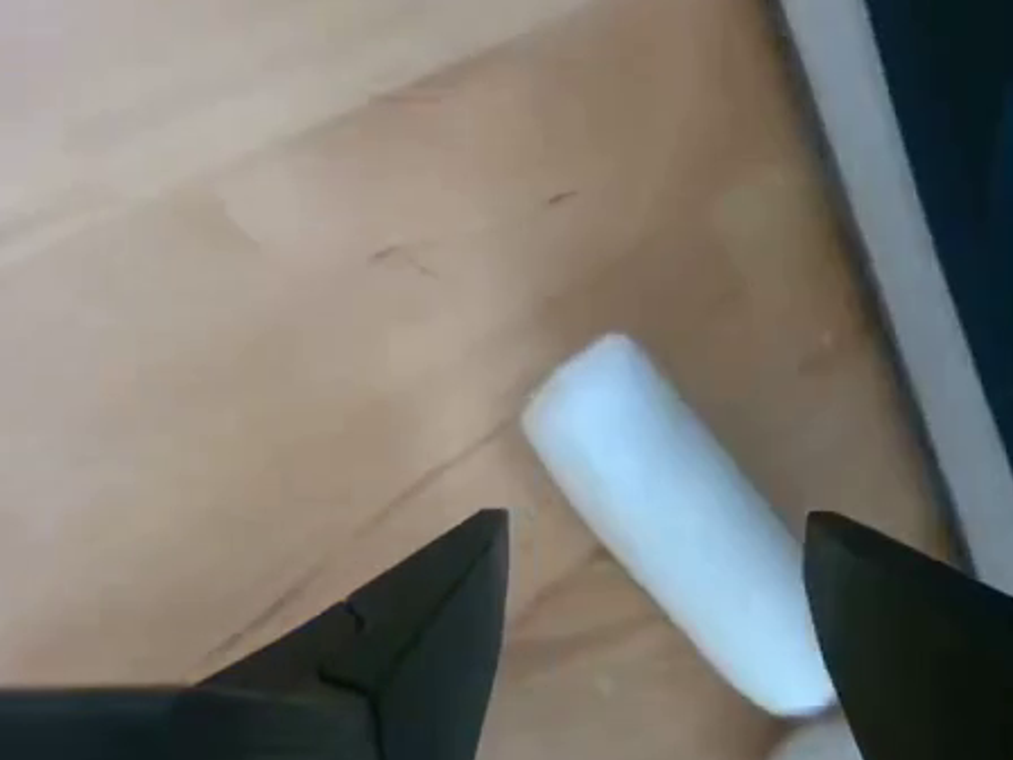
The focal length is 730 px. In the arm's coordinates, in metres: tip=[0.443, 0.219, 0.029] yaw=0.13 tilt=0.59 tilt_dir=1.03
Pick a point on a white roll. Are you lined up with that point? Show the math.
White roll: at (659, 489)
Where the gripper would land: (611, 527)
Offset right in the image ≈ 0.007 m
Offset up in the image ≈ 0.006 m
Image right, in the arm's axes = (cos(yaw), sin(yaw)) = (cos(0.13), sin(0.13)) = (0.992, 0.130)
Image up, in the arm's axes = (-sin(yaw), cos(yaw)) = (-0.130, 0.992)
Move = offset right × image right + offset up × image up = 0.007 × (0.992, 0.130) + 0.006 × (-0.130, 0.992) = (0.006, 0.007) m
New position = tip + move = (0.443, 0.219) + (0.006, 0.007) = (0.449, 0.226) m
Length of the move = √(0.006² + 0.007²) = 0.009 m
Lined up (within 0.02 m)? 0.009 < 0.02, so yes
